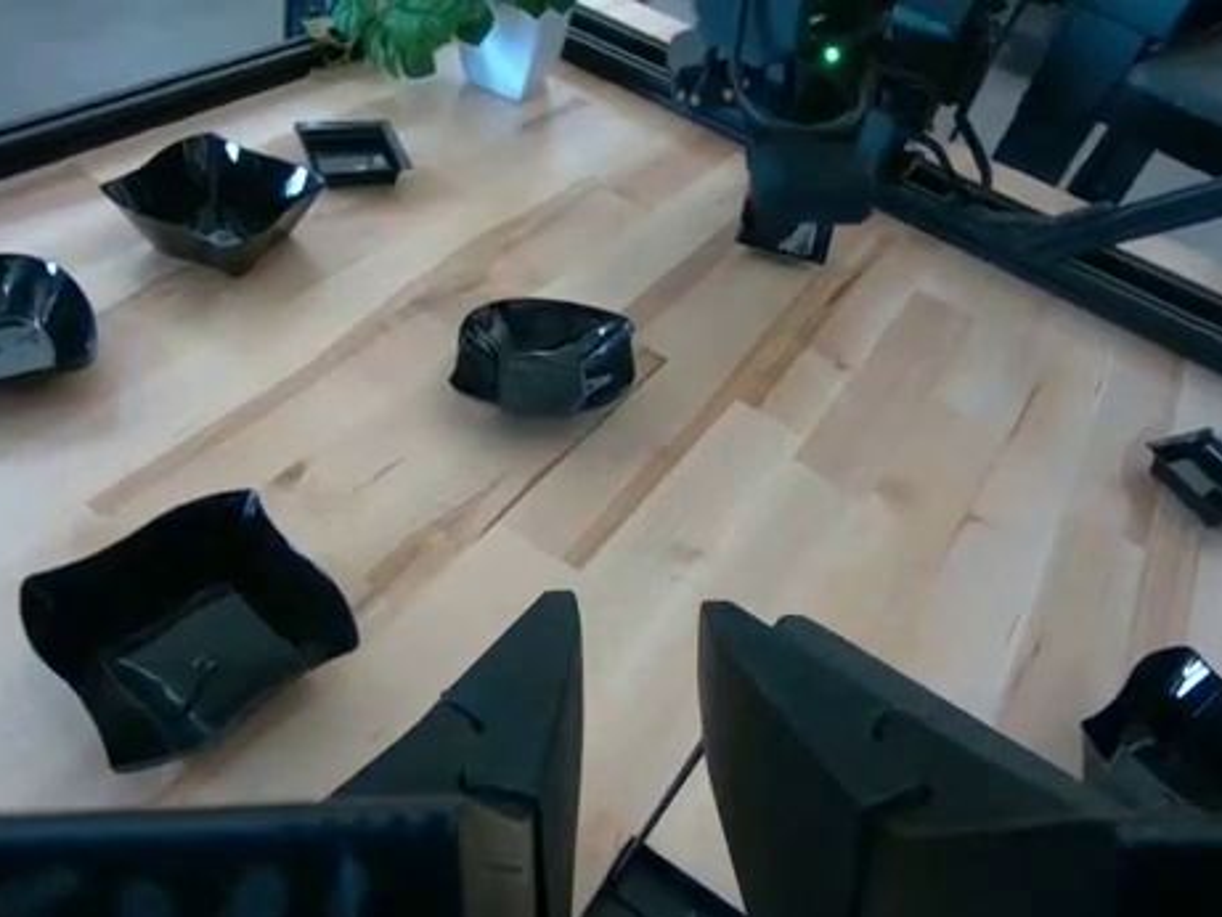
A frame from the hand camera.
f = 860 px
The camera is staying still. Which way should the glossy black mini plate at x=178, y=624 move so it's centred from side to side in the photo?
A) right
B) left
A
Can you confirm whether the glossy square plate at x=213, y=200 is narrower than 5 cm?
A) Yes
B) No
B
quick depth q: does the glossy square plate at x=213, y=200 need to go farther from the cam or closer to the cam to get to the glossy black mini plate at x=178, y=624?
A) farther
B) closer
B
